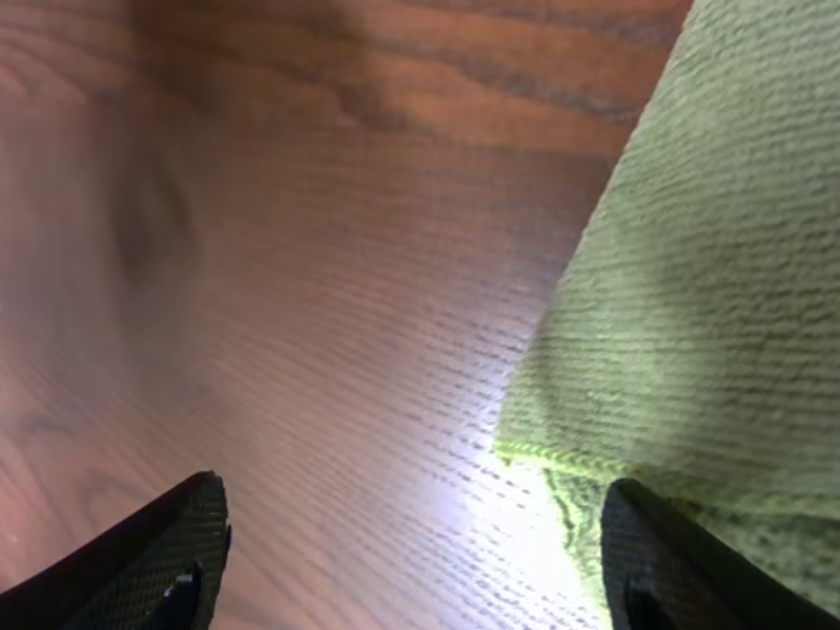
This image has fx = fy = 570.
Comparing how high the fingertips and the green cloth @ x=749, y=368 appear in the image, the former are lower.
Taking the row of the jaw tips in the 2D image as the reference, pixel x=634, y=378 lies above it.
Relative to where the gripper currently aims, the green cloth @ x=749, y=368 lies 6.0 cm right and 2.0 cm up.
